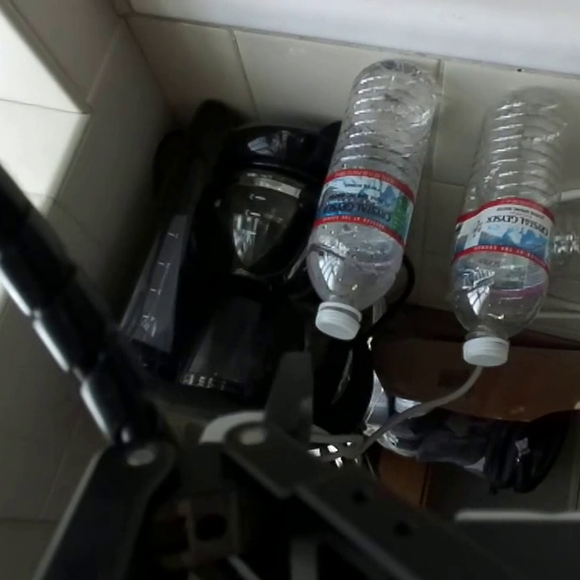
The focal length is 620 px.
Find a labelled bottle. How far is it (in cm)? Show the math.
Position in the image: (381, 150)
Opposite edges: (334, 338), (401, 60)
Apparent size = sqrt((401 - 334)**2 + (338 - 60)**2) = 286 px
Physical size ~ 20.1 cm
Distance = focal length * physical size / apparent size = 620 * 20.1 / 286 = 43.6 cm
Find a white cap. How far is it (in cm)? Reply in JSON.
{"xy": [336, 317], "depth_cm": 39.2}
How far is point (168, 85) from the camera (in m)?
0.519
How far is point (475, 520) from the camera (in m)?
0.096
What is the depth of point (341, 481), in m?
0.094
